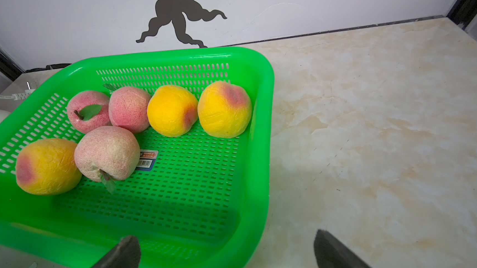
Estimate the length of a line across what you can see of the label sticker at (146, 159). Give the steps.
Actual span ≈ 3.3 cm
Endpoints: (144, 170), (149, 150)
Span in pixels = √((149 - 144)² + (170 - 150)²) = 21 px
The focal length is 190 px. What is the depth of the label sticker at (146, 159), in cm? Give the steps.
Depth = focal length × actual span / span in pixels = 190 × 3.3 / 21 = 29.9 cm
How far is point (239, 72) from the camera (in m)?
0.278
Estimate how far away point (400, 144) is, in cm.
24.7
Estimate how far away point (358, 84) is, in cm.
31.8
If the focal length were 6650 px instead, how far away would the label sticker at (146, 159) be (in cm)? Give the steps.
Depth = focal length × actual span / span in pixels = 6650 × 3.3 / 21 = 1045.0 cm
